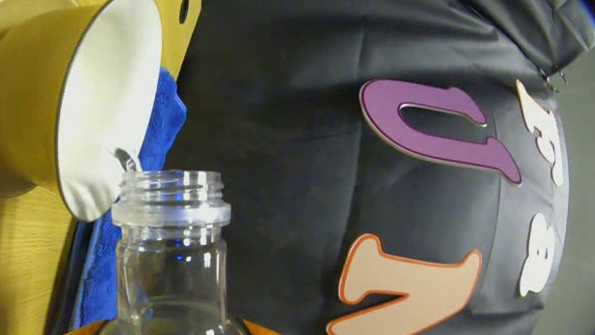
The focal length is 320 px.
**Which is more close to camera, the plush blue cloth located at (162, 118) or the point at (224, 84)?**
plush blue cloth located at (162, 118)

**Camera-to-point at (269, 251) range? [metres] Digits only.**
0.471

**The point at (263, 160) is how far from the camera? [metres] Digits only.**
0.502

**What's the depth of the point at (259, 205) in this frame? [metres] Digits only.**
0.483

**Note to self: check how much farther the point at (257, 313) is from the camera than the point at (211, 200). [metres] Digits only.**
0.346

